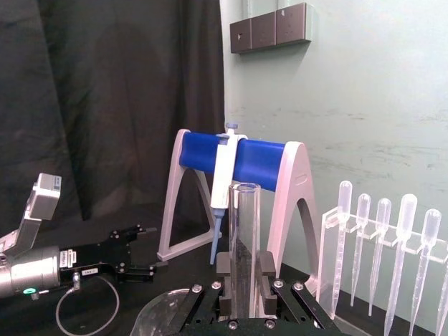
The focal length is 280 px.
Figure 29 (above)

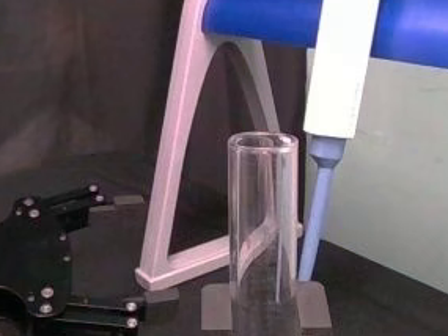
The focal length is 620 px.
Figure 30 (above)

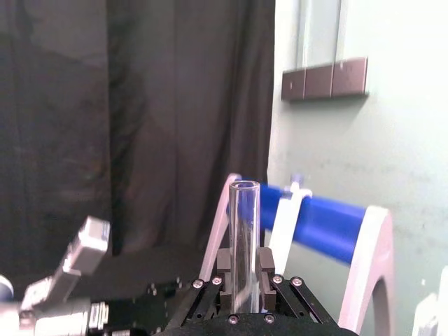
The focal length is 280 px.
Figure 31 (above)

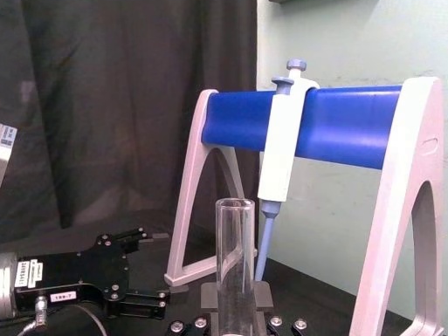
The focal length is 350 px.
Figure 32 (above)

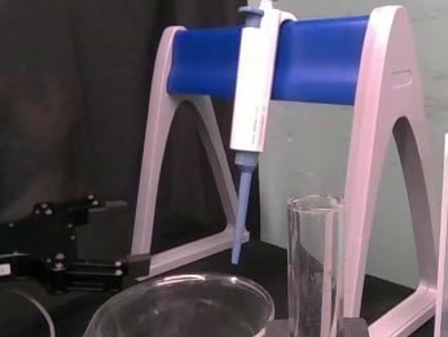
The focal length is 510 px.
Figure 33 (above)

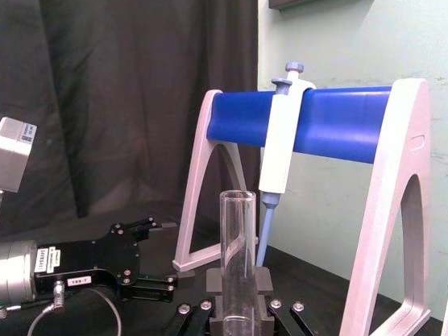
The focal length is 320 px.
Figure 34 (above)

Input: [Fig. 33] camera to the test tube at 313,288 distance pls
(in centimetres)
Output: Approx. 13.8 cm
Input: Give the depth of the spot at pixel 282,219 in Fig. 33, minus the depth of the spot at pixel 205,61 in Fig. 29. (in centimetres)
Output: 14.9 cm
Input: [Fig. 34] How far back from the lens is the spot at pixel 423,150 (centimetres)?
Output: Approx. 28.6 cm
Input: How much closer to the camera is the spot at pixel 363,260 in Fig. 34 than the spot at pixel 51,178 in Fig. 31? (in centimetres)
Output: 37.4 cm
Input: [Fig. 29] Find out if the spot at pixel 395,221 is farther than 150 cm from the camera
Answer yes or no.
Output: No
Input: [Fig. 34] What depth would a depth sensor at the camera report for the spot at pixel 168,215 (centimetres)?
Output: Approx. 73.0 cm
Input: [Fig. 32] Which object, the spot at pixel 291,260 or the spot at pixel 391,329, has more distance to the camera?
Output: The spot at pixel 291,260
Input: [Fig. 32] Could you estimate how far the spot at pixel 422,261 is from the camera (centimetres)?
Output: Approx. 34.3 cm
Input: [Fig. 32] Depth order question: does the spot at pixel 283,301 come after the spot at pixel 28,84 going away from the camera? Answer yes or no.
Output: No
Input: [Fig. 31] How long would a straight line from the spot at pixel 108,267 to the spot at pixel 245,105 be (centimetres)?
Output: Approx. 60.9 cm
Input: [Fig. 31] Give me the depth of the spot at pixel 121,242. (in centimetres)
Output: Approx. 79.2 cm
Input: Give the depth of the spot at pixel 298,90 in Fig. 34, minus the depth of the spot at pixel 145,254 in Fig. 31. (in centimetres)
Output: -46.0 cm
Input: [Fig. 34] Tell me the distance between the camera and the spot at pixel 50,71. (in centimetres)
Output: Approx. 62.7 cm
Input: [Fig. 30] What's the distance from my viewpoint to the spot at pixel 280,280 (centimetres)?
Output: Approx. 14.3 cm
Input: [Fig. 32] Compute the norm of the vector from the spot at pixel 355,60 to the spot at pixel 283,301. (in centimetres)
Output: Approx. 49.9 cm
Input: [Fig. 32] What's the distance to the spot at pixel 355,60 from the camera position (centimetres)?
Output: Approx. 70.8 cm
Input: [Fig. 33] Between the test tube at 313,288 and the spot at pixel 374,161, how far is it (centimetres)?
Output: Approx. 24.2 cm
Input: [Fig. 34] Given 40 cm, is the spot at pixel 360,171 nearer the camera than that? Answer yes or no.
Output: No
